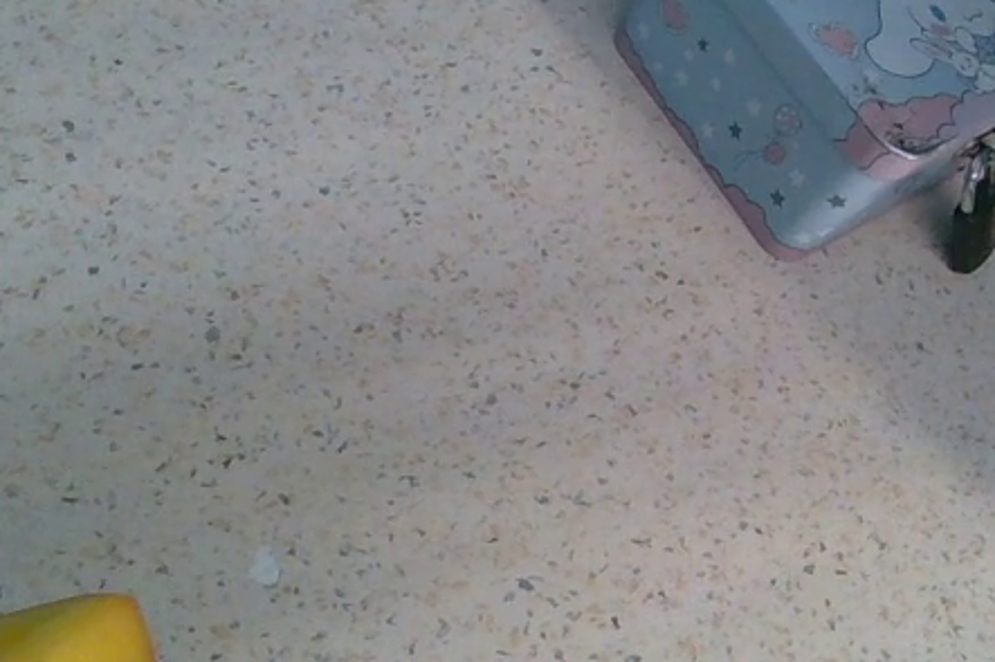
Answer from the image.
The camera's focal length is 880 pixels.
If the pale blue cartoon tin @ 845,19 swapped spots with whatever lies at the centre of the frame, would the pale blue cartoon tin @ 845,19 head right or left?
left
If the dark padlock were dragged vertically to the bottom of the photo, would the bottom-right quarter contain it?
yes
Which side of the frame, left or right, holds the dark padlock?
right
